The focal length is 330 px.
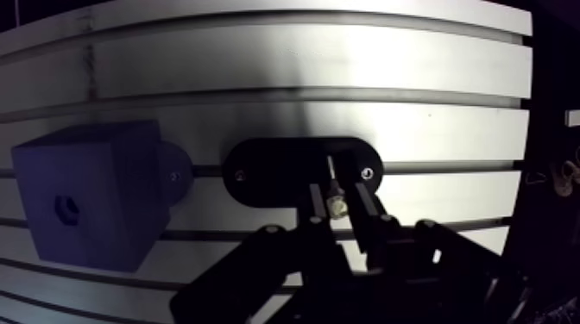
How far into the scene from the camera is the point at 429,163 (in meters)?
0.22

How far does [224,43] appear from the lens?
196 mm

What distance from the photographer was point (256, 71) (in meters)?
0.20

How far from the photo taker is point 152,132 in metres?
0.20

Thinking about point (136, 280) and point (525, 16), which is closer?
point (525, 16)

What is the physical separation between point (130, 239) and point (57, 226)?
48 millimetres

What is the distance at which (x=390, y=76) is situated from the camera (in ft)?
0.66

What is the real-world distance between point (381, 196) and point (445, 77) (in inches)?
3.71

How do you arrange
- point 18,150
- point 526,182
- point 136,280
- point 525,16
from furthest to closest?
point 526,182 > point 136,280 > point 525,16 > point 18,150

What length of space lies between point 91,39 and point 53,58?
0.115ft

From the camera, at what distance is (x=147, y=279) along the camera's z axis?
25.0 cm

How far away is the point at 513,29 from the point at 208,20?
22.2cm

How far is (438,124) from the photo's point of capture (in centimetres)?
20.8

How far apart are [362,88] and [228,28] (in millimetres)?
95

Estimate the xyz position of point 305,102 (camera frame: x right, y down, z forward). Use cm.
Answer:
(1.7, -4.0, 20.6)

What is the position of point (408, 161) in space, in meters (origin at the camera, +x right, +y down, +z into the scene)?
(0.093, -0.003, 0.222)

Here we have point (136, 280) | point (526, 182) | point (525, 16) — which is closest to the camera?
point (525, 16)

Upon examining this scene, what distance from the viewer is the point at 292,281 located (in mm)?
245

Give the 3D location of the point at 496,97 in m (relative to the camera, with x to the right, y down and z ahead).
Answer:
(0.167, -0.051, 0.208)

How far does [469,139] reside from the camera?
0.689ft

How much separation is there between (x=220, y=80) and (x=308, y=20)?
6.9 cm

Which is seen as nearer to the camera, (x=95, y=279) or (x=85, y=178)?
(x=85, y=178)

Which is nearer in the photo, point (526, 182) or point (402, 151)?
point (402, 151)
